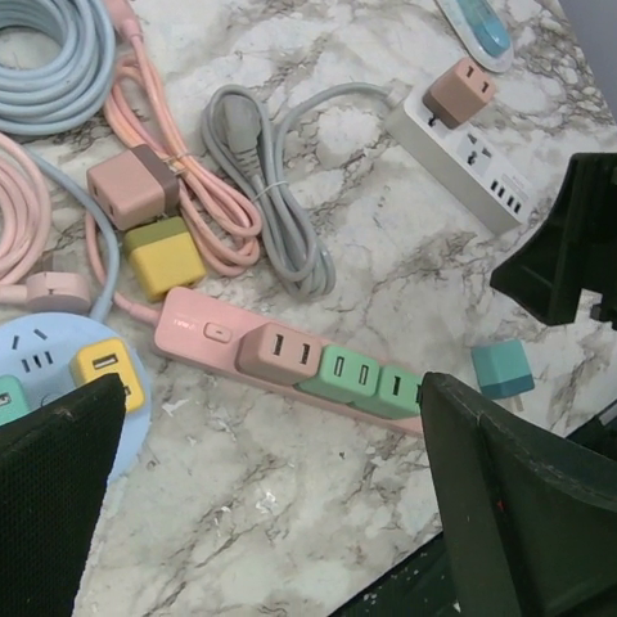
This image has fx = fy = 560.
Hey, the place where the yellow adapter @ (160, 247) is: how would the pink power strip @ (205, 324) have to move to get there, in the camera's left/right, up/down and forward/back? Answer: Left: 2.9 cm, then up: 5.0 cm, then back: 0.1 cm.
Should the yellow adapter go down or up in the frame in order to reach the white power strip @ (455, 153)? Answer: Up.
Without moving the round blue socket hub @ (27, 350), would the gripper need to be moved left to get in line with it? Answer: Yes.
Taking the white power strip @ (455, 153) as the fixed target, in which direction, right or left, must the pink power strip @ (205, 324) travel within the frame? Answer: Right.
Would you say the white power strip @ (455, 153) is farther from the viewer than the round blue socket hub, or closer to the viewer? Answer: Farther.
